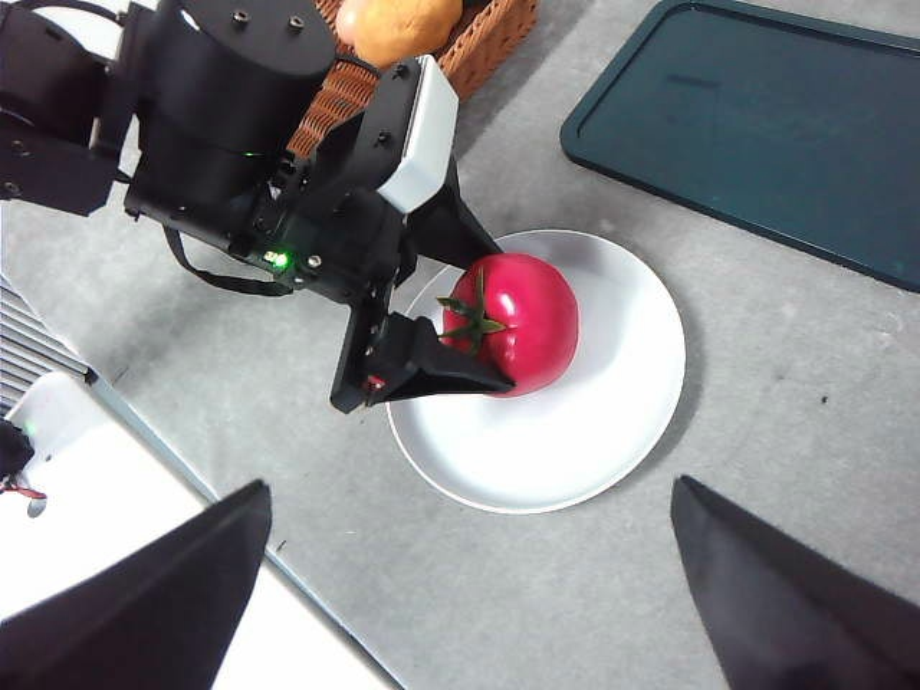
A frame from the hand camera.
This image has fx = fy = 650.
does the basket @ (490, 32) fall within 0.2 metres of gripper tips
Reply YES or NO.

NO

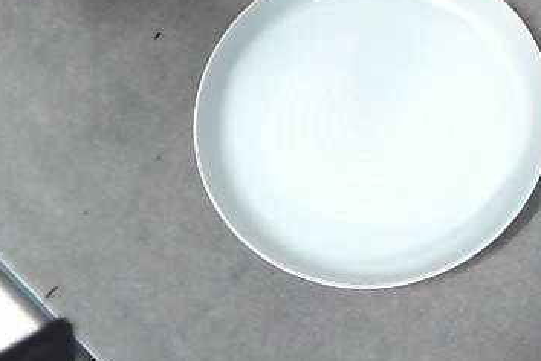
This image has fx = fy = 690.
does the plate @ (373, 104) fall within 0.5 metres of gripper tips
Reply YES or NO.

YES

